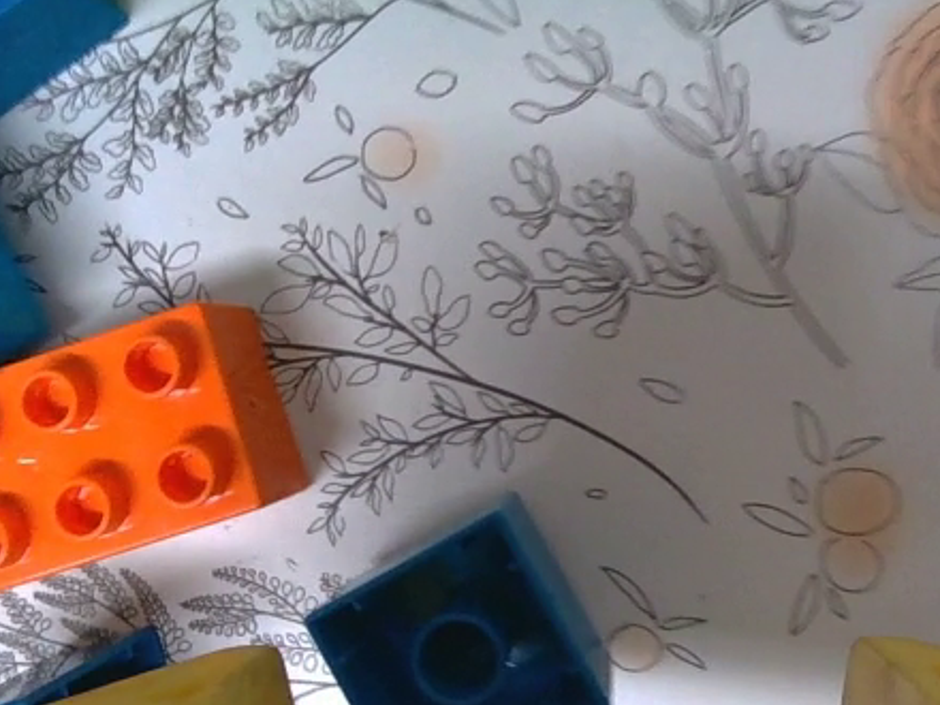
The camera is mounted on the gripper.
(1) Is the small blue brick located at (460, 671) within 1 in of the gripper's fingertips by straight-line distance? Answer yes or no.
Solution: No.
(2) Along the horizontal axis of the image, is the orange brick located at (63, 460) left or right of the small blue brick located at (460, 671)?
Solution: left
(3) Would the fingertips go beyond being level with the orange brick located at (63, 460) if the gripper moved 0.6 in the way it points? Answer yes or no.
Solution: No.
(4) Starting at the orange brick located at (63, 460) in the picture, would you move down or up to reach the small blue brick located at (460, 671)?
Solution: down
